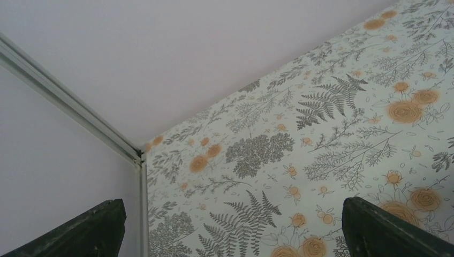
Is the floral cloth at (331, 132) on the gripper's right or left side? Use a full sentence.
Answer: Relative to the end effector, the floral cloth falls on the right.
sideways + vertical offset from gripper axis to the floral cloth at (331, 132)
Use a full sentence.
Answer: The alignment correction needed for the floral cloth at (331, 132) in the end effector's frame is 6.6 in right and 3.9 in down.
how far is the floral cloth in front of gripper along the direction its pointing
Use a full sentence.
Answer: The remaining forward travel before the fingers are even with the floral cloth is 11.0 in.
